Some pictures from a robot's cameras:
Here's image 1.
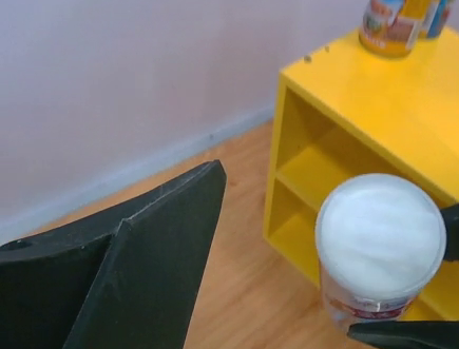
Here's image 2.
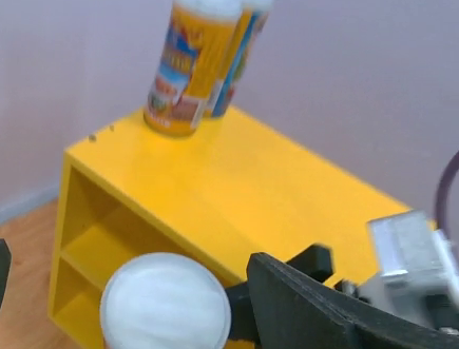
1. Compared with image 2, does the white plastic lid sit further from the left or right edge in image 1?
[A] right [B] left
[B] left
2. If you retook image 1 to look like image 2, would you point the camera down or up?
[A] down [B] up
[B] up
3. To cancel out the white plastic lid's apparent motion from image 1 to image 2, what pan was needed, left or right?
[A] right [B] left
[B] left
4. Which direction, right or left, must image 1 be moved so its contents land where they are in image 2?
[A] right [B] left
[B] left
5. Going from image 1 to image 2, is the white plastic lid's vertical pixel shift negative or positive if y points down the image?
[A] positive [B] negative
[A] positive
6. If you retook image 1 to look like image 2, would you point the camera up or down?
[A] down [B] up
[B] up
